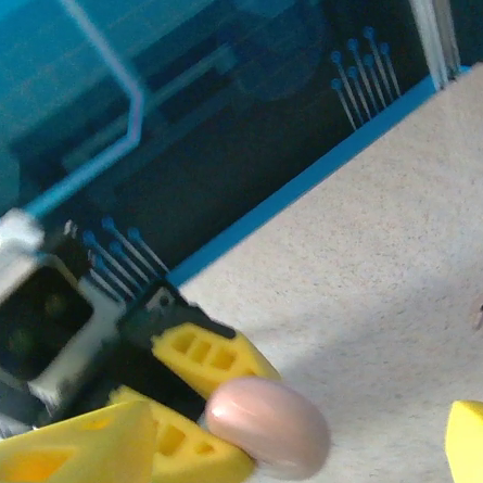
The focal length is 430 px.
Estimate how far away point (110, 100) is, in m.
0.599
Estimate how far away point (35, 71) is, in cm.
54.6
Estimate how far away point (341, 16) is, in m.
0.695
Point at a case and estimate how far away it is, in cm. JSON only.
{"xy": [268, 426], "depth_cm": 14.6}
